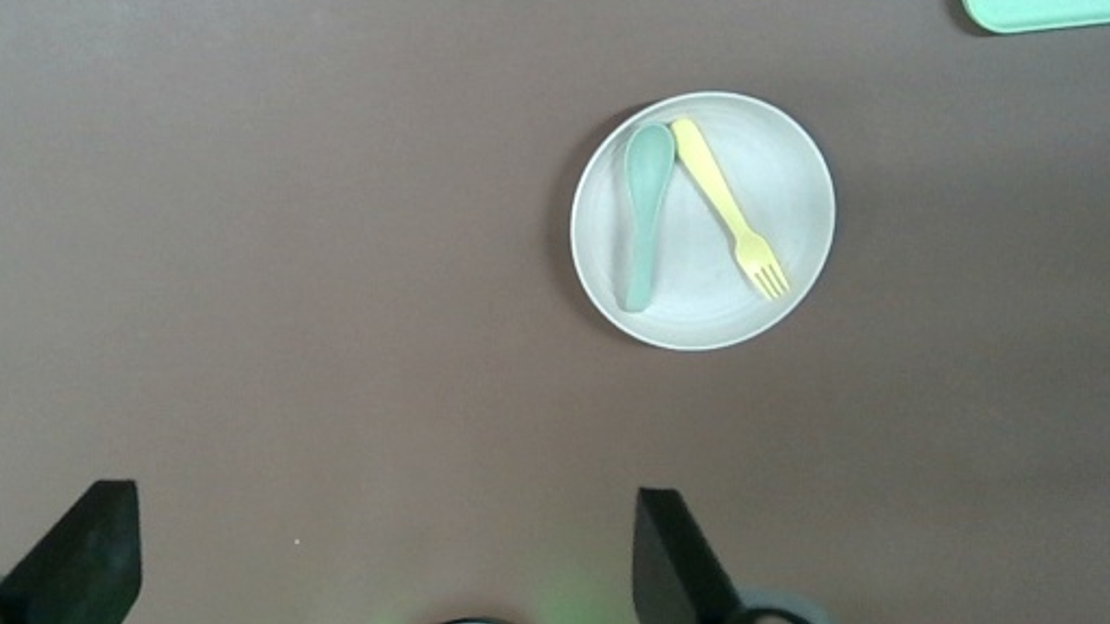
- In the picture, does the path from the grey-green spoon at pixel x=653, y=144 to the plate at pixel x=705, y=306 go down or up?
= down
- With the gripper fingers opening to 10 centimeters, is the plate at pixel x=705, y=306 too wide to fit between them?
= Yes.
